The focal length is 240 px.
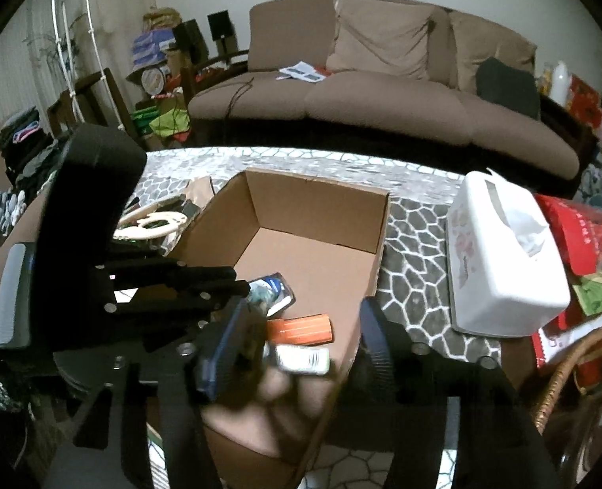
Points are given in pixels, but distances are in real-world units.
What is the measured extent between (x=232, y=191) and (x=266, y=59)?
1396 millimetres

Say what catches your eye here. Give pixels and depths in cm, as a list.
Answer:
- blurred green carton [302,359]: 18.1 cm

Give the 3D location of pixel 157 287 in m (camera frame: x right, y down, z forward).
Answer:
(-0.125, 0.038, 0.184)

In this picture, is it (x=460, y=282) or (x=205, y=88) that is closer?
(x=460, y=282)

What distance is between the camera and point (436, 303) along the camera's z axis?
23.0 cm

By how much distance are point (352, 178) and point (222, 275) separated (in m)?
0.280

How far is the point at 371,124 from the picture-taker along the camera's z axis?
2.483ft

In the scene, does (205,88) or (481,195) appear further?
(205,88)

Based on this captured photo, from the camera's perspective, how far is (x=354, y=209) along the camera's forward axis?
9.38 inches

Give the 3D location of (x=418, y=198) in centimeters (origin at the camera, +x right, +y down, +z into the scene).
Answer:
(17.9, -6.9, 33.8)

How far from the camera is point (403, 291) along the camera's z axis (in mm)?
245

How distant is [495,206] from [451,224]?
7.7cm

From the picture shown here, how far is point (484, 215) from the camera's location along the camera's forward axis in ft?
0.588

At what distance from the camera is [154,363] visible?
73 mm

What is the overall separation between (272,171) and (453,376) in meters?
0.237

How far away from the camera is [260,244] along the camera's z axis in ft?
1.003

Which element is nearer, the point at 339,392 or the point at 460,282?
the point at 339,392

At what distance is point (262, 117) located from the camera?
0.879 m
